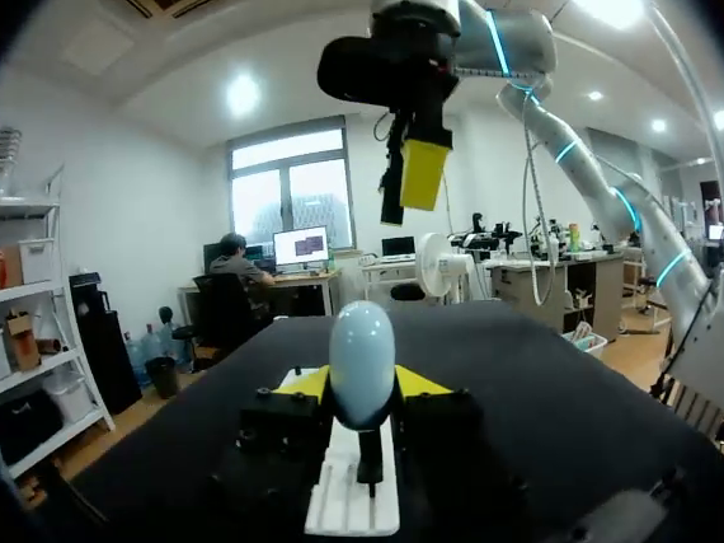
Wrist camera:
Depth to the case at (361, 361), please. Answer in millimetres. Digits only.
88
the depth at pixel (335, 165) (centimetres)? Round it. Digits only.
287
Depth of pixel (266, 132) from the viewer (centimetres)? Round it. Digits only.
283
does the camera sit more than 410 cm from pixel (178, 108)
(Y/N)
N
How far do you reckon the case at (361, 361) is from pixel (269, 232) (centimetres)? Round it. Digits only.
317
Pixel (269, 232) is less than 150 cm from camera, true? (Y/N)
N
